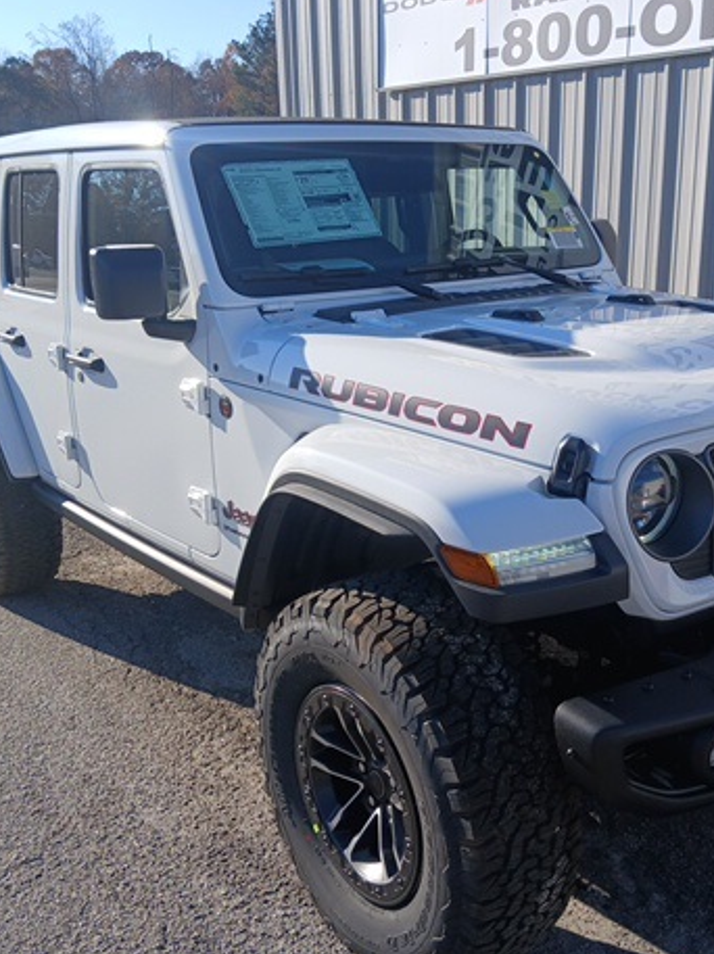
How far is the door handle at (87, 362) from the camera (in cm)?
338.6
